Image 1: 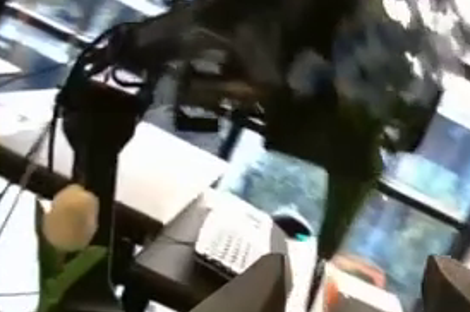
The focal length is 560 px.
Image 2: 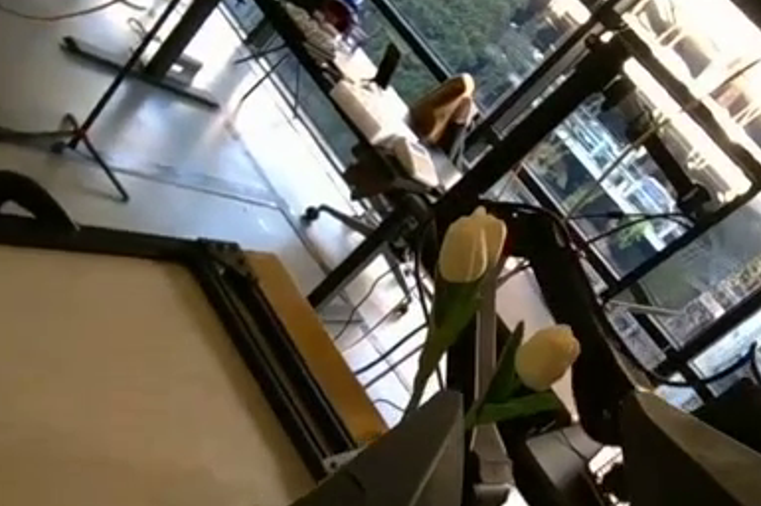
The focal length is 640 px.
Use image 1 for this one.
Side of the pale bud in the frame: left.
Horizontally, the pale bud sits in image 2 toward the right.
